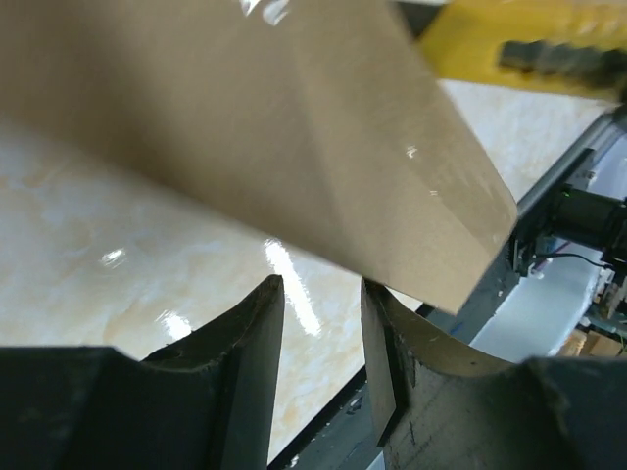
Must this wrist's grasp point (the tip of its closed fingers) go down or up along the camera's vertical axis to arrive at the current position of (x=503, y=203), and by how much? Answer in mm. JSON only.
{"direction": "up", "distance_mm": 32}

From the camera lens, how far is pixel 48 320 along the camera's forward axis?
14.3 centimetres

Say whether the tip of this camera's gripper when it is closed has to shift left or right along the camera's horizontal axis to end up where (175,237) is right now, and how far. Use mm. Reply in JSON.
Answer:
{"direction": "left", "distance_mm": 63}

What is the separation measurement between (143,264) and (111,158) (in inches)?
1.81

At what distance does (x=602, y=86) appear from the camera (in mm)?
80

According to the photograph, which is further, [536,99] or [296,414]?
[536,99]

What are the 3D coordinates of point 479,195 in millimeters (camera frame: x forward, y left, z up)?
(133, -56, 14)

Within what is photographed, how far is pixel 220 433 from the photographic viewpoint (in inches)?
2.48

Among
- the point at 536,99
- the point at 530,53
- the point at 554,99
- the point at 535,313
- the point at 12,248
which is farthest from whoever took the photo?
the point at 535,313

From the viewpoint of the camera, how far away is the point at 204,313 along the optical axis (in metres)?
0.19

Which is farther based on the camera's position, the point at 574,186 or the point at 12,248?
the point at 574,186

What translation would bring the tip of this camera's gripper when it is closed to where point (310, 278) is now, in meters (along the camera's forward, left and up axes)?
(0.083, 0.006, -0.007)

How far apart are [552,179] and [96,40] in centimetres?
47.3

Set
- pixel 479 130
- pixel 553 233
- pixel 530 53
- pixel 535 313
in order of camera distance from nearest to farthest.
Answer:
pixel 530 53 < pixel 479 130 < pixel 553 233 < pixel 535 313

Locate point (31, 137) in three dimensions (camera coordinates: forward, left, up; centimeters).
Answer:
(12.0, 9.1, 3.1)

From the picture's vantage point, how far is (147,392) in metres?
0.04

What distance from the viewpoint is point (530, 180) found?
0.41m

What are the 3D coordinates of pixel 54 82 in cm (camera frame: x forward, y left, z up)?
(11.9, 8.3, 4.8)

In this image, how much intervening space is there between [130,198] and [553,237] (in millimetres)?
499

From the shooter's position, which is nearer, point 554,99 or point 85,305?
point 85,305

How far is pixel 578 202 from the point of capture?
17.27 inches

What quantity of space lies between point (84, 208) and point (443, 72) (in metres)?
0.13

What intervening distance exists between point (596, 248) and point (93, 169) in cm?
49.9

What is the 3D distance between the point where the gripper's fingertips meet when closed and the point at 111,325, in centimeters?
9.1

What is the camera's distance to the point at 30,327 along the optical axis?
0.457 ft

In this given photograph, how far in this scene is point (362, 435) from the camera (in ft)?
1.12

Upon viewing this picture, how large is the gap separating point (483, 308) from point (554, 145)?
0.20 metres
